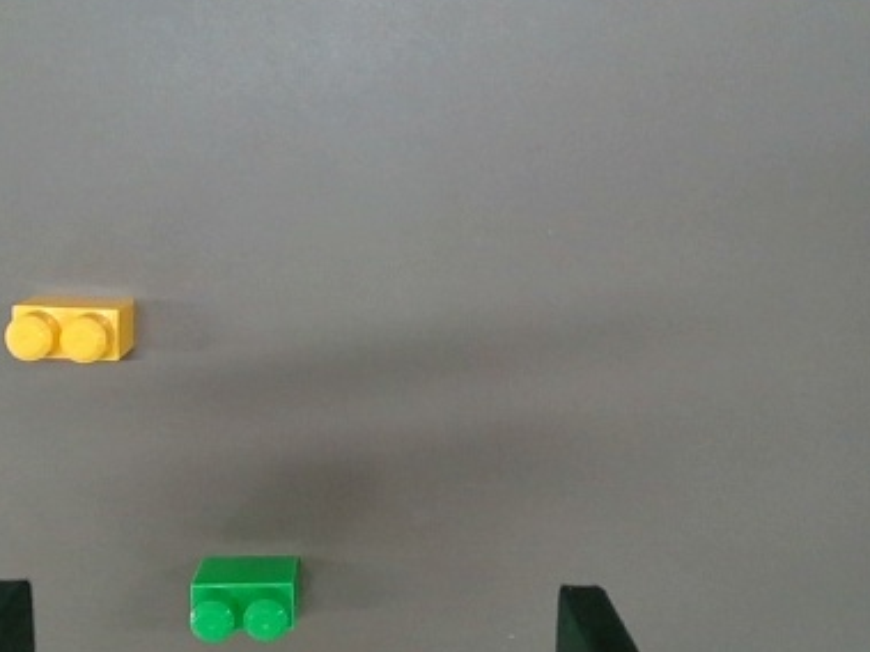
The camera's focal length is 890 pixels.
(1) Drawing a vertical line through the yellow block at (x=70, y=331), how many of the green two-stud brick at (x=244, y=600) and the yellow block at (x=70, y=331) lie strictly to its right in the picture: one or none?
Solution: one
(2) The green two-stud brick at (x=244, y=600) should sit in the middle of the final image. Adding canvas is not allowed, only trimming: which side, right or left?
Solution: right
